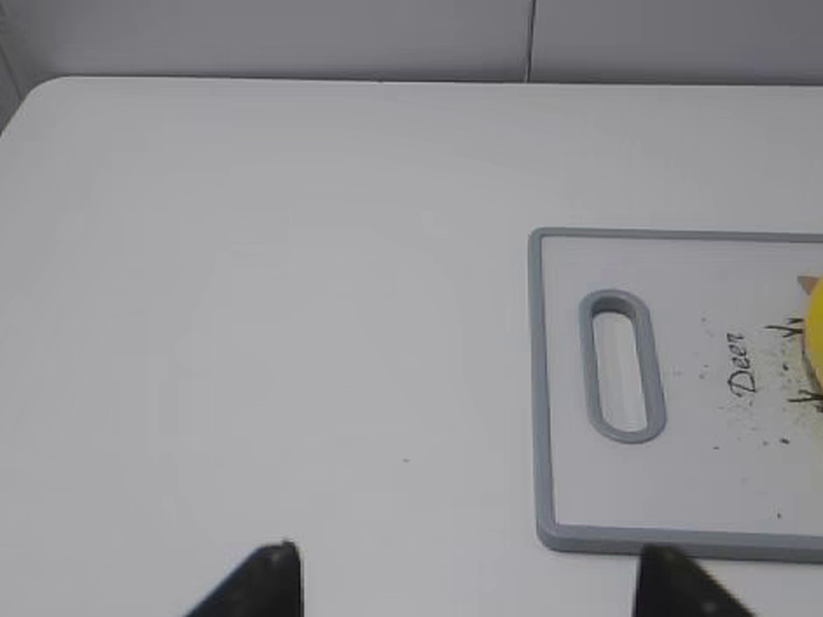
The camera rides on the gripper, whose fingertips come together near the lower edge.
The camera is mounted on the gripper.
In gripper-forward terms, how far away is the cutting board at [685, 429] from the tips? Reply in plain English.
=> Approx. 300 mm.
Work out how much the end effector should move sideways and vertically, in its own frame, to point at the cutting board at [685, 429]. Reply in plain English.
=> It's 115 mm right and 103 mm down.
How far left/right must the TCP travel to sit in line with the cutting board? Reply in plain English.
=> Maybe 115 mm right.
